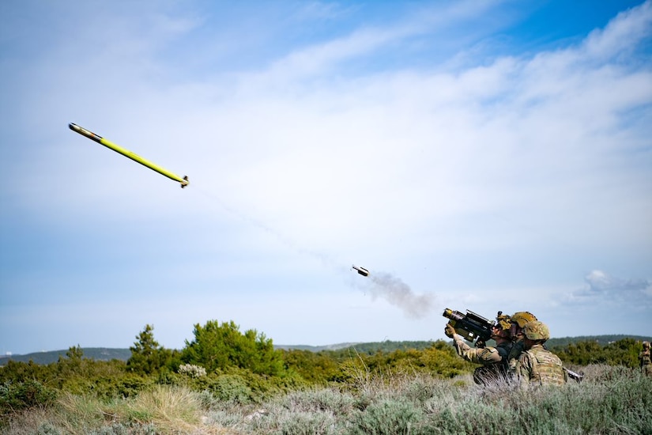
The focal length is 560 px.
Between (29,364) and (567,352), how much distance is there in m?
28.8

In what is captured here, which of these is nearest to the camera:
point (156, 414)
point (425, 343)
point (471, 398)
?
point (471, 398)

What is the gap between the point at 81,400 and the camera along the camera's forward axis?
12.7 m

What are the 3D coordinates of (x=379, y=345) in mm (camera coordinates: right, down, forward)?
(7612, 18078, 79250)

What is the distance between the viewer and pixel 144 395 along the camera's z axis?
39.0 feet

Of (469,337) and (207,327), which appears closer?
(469,337)

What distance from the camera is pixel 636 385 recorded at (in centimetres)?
873

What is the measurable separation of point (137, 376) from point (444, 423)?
45.0 feet

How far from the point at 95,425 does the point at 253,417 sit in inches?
119

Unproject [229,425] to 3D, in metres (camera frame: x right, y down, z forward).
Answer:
(-1.88, 4.06, 10.94)

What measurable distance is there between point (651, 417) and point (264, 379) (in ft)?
41.3

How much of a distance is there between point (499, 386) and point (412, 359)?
48.2 ft

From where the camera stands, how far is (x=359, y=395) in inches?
459

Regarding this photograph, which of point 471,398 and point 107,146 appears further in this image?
point 107,146

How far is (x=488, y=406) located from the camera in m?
7.95

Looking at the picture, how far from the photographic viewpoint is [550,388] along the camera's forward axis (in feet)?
28.7

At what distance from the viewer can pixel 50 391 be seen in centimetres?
1480

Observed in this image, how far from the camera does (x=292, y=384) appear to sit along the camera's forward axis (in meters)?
17.5

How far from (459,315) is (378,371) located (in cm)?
983

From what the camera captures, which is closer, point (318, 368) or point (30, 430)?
point (30, 430)

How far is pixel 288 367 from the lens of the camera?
28672mm

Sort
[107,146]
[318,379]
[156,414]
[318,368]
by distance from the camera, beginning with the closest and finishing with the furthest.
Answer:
[156,414], [107,146], [318,379], [318,368]

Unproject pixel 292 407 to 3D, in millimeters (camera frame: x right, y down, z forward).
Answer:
(-710, 3970, 11688)
